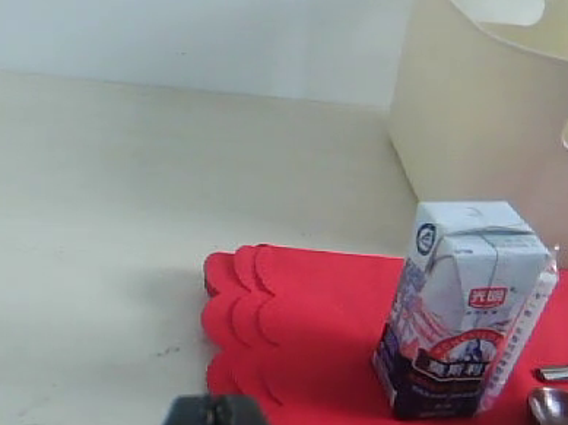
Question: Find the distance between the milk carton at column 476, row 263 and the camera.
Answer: 29.2 centimeters

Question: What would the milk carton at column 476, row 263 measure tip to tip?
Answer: 10.6 centimeters

